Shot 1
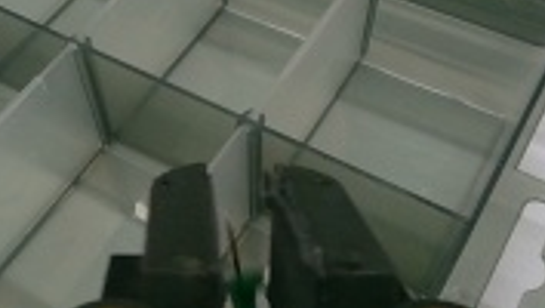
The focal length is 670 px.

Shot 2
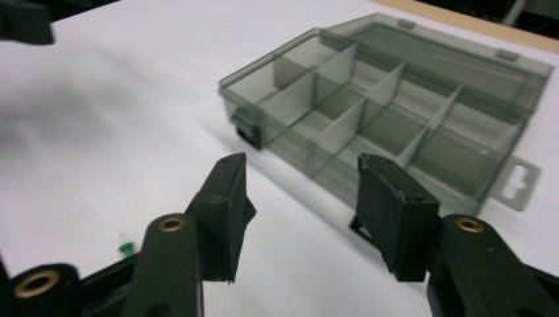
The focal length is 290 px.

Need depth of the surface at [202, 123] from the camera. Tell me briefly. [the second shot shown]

That's 26.0cm.

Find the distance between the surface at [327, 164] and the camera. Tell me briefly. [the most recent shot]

18.5cm or so.

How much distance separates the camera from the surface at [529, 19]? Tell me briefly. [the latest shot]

Estimated at 135.8cm.

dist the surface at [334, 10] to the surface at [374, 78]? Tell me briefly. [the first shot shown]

roughly 4.7cm

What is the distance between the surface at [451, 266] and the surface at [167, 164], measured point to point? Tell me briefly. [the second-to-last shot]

It comes to 8.4cm.

